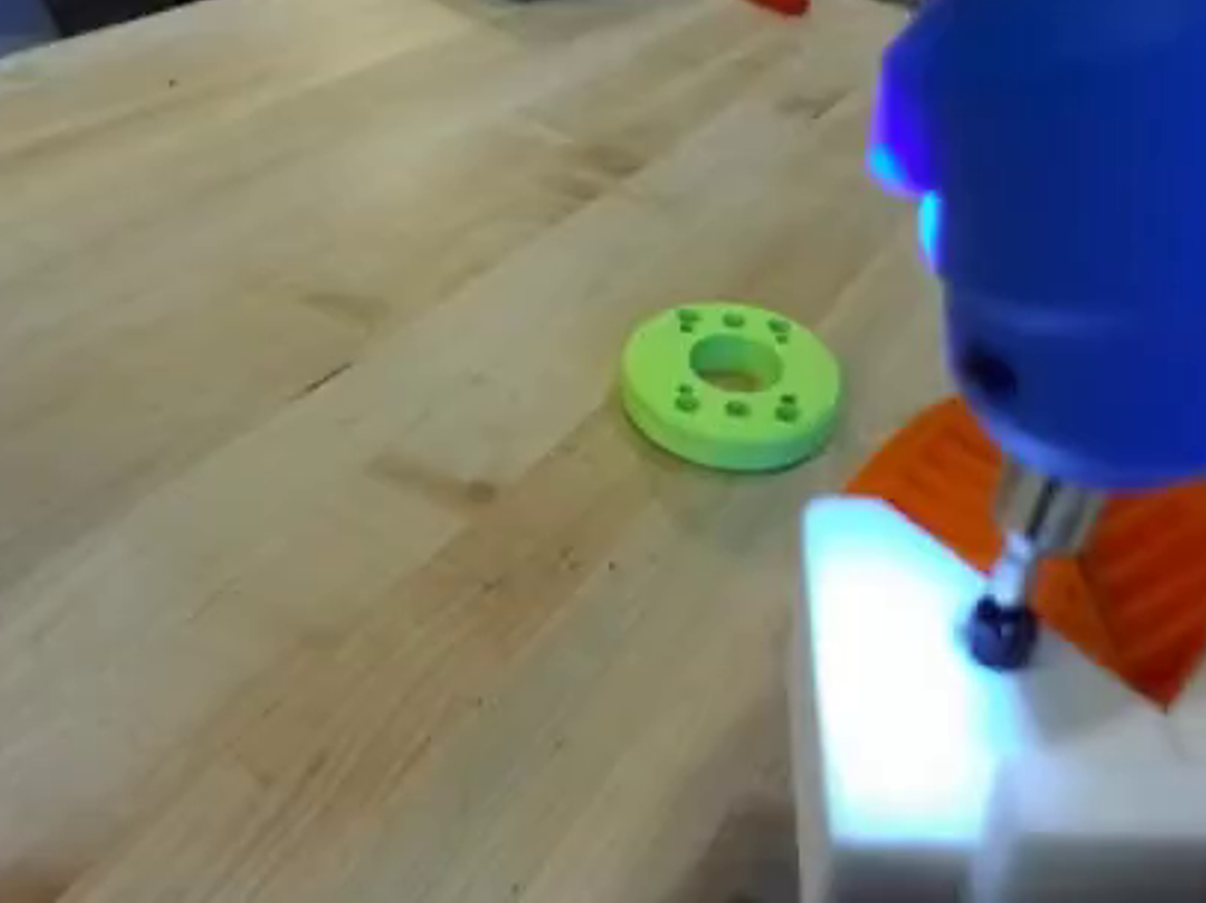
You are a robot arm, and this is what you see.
the bright-green disc width (real): 88 millimeters
